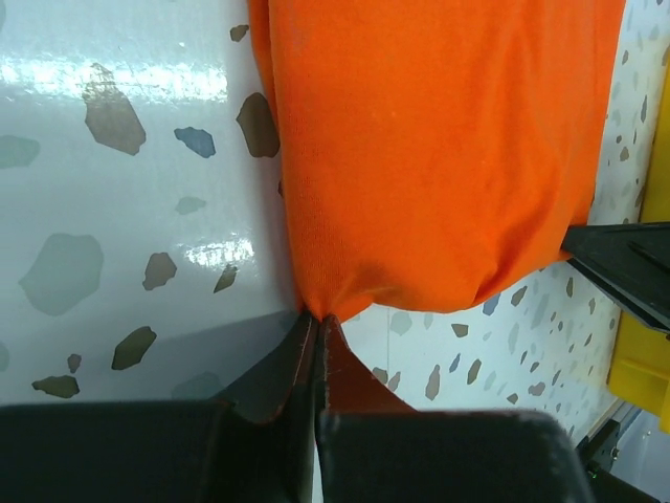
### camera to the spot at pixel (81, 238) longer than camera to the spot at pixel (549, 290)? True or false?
False.

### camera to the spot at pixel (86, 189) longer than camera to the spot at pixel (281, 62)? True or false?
False.

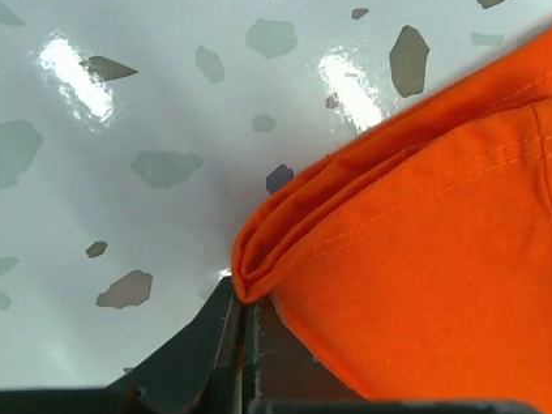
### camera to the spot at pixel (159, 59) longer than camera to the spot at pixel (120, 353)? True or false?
False.

